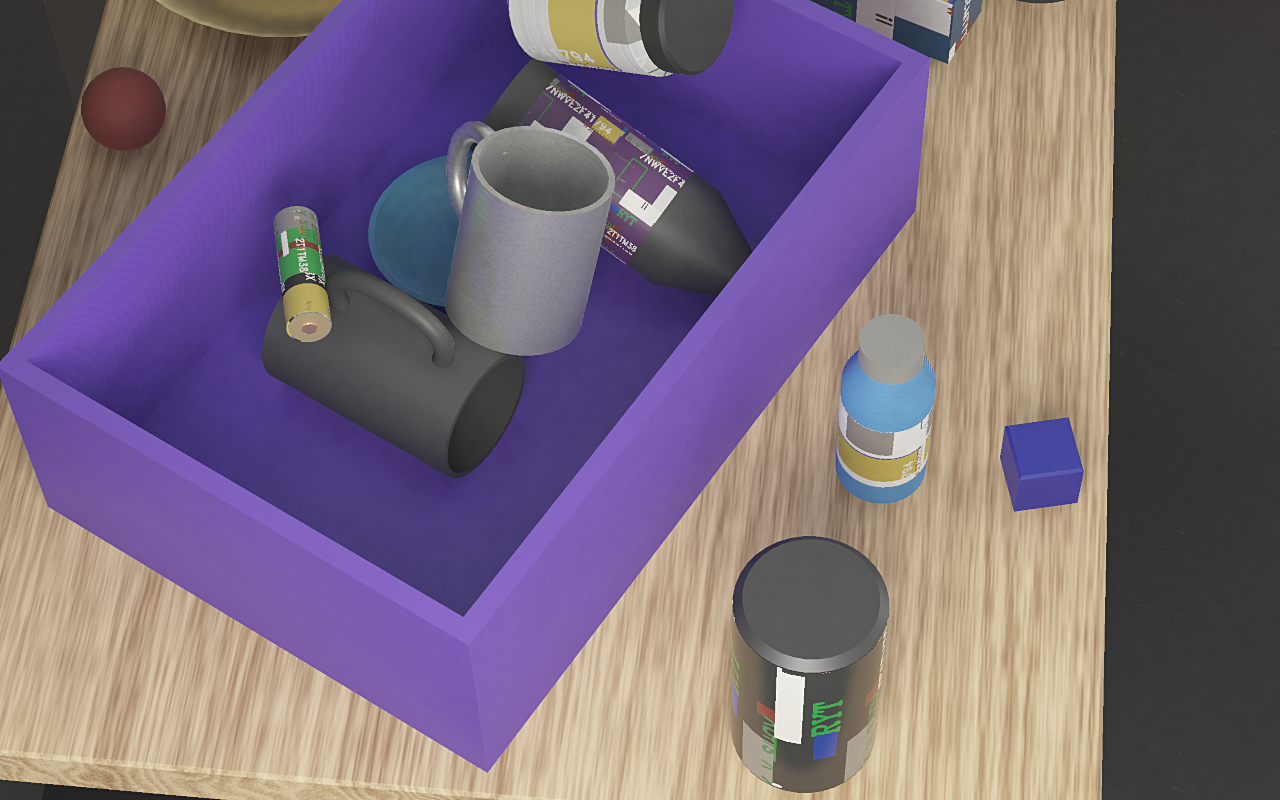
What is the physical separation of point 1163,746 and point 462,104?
35.17 inches

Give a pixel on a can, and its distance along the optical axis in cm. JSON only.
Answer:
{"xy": [807, 662], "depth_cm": 117.2}

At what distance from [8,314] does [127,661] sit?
0.675 meters

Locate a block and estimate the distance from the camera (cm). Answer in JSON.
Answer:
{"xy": [1041, 464], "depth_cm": 132.9}

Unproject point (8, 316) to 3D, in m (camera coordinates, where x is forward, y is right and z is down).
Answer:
(1.937, -0.432, -0.057)

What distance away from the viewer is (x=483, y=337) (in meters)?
1.328

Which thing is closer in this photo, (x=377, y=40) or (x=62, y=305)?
(x=62, y=305)

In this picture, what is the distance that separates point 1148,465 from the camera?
2.255 m

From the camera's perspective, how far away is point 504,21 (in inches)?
60.02

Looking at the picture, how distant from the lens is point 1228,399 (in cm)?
228.8

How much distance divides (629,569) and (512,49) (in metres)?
0.335

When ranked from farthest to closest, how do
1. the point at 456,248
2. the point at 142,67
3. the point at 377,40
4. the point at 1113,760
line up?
1. the point at 1113,760
2. the point at 142,67
3. the point at 377,40
4. the point at 456,248

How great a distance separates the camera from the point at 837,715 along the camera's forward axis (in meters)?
1.209

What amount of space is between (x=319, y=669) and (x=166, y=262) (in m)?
0.205

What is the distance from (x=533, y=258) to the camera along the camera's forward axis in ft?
4.243

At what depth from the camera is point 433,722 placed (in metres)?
1.273

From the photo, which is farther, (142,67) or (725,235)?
(142,67)

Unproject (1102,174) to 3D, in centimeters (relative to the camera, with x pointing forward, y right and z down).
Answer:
(146.3, 23.9, -11.7)

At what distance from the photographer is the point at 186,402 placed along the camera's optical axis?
139.2 centimetres
